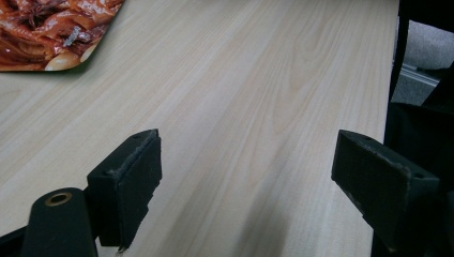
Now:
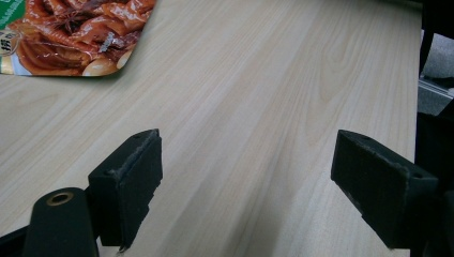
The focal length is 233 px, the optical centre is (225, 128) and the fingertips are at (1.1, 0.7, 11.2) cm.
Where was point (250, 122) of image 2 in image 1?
[216, 112]
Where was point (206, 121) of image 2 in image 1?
[171, 112]
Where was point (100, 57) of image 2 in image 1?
[64, 51]
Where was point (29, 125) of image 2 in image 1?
out of view
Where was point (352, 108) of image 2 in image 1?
[323, 96]
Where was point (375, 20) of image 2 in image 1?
[351, 8]
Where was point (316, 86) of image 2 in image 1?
[287, 74]
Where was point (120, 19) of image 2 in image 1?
[87, 13]
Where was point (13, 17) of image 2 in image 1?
out of view
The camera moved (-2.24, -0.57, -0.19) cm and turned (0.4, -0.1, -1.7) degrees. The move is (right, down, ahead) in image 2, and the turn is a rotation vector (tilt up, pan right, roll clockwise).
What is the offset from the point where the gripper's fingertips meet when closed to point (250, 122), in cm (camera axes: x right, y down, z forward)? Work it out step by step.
In image 1: (216, 112)
Lens distortion: small
Without the rotation = (216, 112) rotated by (-0.4, 0.1, 1.7) degrees = (217, 113)
Disparity in x = 217 - 250 = -33 px
Pixels from centre = 217 - 225 = -8 px
Depth = (focal length · move right - pixels from centre · move ahead) / disparity = (233 · (-2.24) - (-8) · (-0.19)) / (-33) = (-521.92 - 1.52) / (-33) = -523.44 / (-33) = 15.9 cm
Right of the camera = (x - centre x) · depth / focal length = (250 - 225) · 15.9 / 233 = 1.7 cm
Down from the camera = (y - centre y) · depth / focal length = (122 - 128) · 15.9 / 233 = -0.4 cm
Offset = (right, down, depth) - fingertips = (1.7, -0.4, 15.9) - (1.1, 0.7, 11.2) = (0.6, -1.1, 4.7) cm
Between the fingers? no
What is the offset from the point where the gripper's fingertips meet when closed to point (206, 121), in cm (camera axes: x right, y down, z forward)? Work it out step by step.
In image 1: (171, 112)
Lens distortion: small
Without the rotation = (171, 112) rotated by (-0.4, 0.1, 1.7) degrees = (172, 112)
Disparity in x = 172 - 206 = -34 px
Pixels from centre = 172 - 225 = -53 px
Depth = (focal length · move right - pixels from centre · move ahead) / disparity = (233 · (-2.24) - (-53) · (-0.19)) / (-34) = (-521.92 - 10.07) / (-34) = -531.99 / (-34) = 15.6 cm
Right of the camera = (x - centre x) · depth / focal length = (206 - 225) · 15.6 / 233 = -1.3 cm
Down from the camera = (y - centre y) · depth / focal length = (121 - 128) · 15.6 / 233 = -0.5 cm
Offset = (right, down, depth) - fingertips = (-1.3, -0.5, 15.6) - (1.1, 0.7, 11.2) = (-2.4, -1.2, 4.4) cm
Between the fingers? no
